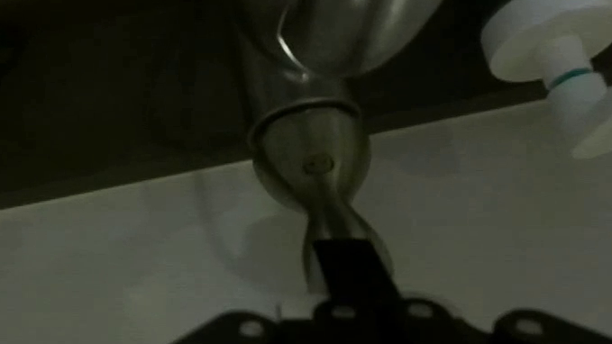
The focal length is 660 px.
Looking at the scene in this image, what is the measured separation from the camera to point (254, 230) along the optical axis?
0.383 m

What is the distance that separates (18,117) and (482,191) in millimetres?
276

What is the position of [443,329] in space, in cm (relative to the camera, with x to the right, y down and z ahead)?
(2.5, 2.9, 12.4)

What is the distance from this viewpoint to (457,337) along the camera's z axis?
0.121 m

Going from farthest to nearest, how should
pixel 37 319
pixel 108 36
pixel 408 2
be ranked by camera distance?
pixel 108 36 > pixel 37 319 > pixel 408 2

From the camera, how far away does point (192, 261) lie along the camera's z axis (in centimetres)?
37.8

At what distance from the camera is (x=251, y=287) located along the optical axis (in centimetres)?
37.6

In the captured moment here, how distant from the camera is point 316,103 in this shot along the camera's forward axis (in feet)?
0.883

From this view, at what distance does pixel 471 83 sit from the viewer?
38.1 centimetres

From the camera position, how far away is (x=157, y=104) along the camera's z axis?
0.389 meters

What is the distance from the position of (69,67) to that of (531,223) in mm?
284

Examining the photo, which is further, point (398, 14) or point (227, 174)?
point (227, 174)

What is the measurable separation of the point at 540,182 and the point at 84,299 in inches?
10.64

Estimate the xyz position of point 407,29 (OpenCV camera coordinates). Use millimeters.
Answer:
(22, -31, 152)

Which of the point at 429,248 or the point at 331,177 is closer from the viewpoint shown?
the point at 331,177

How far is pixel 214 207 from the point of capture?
386 mm

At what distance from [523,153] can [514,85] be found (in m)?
0.040

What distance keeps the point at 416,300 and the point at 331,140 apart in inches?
5.37

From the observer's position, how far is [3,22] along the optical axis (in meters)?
0.380

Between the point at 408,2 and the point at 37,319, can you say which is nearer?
the point at 408,2

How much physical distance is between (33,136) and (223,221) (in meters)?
0.126

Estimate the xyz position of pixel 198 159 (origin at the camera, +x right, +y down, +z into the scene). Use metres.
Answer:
(-0.063, -0.007, 0.385)

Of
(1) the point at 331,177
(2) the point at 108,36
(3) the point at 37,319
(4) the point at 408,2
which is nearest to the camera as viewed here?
(4) the point at 408,2
